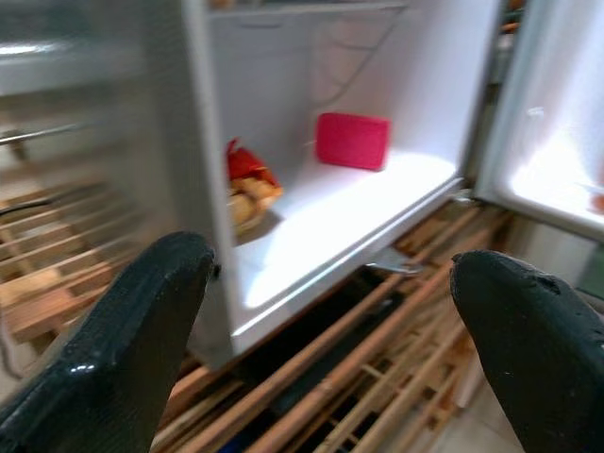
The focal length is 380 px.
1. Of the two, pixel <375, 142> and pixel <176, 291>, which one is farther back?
pixel <375, 142>
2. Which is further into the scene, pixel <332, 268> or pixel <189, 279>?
pixel <332, 268>
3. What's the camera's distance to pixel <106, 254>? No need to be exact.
approx. 353 millimeters
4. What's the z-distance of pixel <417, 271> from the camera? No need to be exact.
approx. 388 millimeters
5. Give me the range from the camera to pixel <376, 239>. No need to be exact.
approx. 386 millimeters
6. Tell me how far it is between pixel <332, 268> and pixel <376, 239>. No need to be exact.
approx. 70 millimeters
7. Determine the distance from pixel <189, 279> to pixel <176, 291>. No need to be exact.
approx. 7 millimeters
